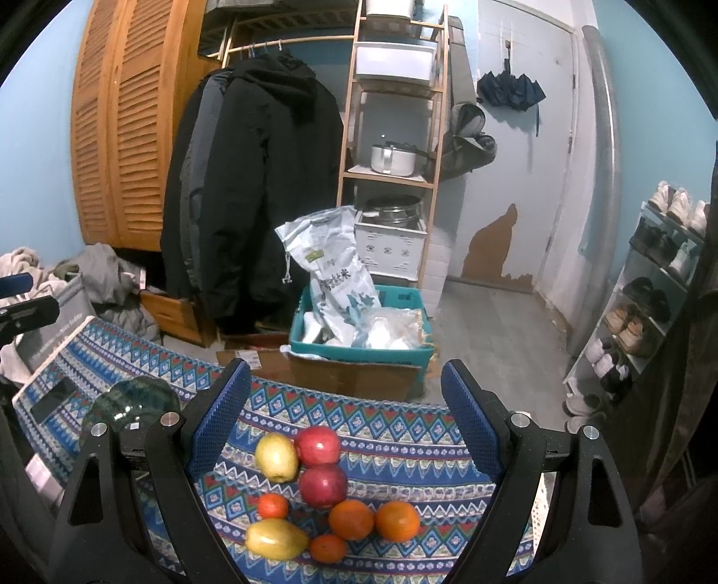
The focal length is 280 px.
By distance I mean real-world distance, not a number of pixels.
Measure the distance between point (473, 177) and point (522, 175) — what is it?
331 millimetres

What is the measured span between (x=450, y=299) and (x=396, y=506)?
138.7 centimetres

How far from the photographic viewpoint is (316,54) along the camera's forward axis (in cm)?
83.0

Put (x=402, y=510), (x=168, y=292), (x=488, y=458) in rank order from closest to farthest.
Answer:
(x=488, y=458)
(x=402, y=510)
(x=168, y=292)

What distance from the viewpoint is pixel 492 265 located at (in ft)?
5.382

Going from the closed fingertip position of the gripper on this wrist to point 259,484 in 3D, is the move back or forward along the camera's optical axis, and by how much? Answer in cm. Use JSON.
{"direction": "forward", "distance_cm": 20.3}

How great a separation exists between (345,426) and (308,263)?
375 mm

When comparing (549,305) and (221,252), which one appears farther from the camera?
(549,305)

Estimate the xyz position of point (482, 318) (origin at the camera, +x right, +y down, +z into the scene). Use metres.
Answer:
(0.748, 0.152, 1.398)

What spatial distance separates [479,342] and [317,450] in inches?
44.16

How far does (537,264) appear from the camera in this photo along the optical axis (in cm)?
156.6

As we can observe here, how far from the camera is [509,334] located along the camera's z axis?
50.38 inches

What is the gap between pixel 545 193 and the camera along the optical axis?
132.7 centimetres

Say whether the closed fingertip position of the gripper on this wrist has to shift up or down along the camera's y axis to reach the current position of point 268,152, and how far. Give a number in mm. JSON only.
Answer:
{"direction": "up", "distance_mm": 393}

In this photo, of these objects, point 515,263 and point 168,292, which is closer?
point 168,292

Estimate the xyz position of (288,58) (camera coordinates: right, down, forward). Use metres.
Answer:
(-0.188, -0.740, 0.637)

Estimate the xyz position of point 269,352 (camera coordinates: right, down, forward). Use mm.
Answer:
(-253, 201, 867)

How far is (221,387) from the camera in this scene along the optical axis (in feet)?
0.290

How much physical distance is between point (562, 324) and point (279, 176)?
1729mm

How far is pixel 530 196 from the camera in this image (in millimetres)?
1359

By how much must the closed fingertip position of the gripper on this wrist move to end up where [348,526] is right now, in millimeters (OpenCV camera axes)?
(0, 262, 127)

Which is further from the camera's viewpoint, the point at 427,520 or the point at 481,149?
the point at 481,149

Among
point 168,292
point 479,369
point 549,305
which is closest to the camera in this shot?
point 168,292

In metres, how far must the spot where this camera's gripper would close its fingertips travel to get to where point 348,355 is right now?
0.524

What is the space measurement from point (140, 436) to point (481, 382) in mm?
1172

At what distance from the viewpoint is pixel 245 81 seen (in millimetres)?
545

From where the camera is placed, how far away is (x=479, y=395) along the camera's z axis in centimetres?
8.3
